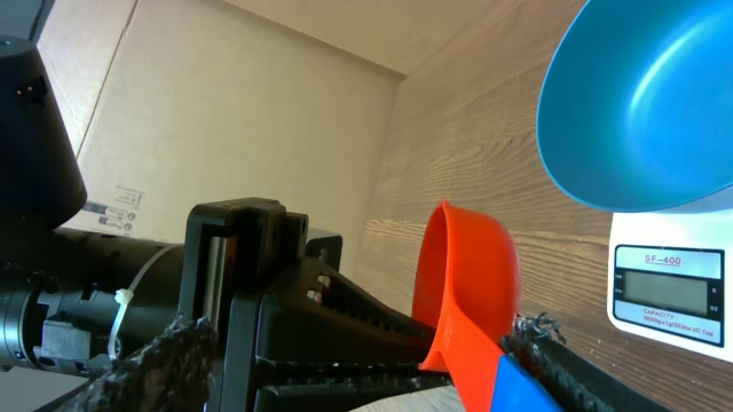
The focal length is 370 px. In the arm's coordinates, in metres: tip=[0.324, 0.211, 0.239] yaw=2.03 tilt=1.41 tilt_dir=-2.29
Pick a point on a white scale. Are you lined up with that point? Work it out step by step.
White scale: at (670, 245)
Where the gripper would land if lowered vertically: (447, 355)
Offset right in the image ≈ -0.019 m (as if seen from straight overhead; perspective puts the point's pixel right of the landing spot)
Offset up in the image ≈ 0.105 m
Image right, in the arm's axes = (cos(yaw), sin(yaw)) = (cos(2.03), sin(2.03)) = (-0.443, 0.896)
Image up, in the arm's axes = (-sin(yaw), cos(yaw)) = (-0.896, -0.443)
Move = offset right × image right + offset up × image up = -0.019 × (-0.443, 0.896) + 0.105 × (-0.896, -0.443) = (-0.086, -0.064) m
New position = tip + move = (0.324, 0.211) + (-0.086, -0.064) = (0.238, 0.147) m
Distance to move = √((-0.086)² + (-0.064)²) = 0.107 m
Lined up (within 0.02 m)? 0.107 ≥ 0.02, so no
